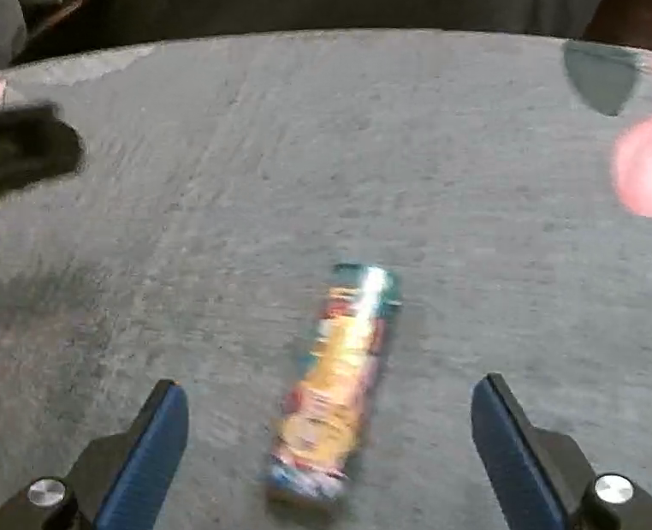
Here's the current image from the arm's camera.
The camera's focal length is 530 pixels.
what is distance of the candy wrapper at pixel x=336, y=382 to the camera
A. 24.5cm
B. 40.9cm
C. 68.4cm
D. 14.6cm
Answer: D.
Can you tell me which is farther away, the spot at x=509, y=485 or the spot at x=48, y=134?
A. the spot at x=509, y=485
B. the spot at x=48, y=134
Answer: B.
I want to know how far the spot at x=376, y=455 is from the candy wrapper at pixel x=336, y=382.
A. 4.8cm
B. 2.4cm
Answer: B.
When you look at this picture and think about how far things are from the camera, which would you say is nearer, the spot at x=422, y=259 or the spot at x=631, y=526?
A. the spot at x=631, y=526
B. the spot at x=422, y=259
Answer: A.
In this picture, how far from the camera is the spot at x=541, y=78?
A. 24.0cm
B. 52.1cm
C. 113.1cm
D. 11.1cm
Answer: A.
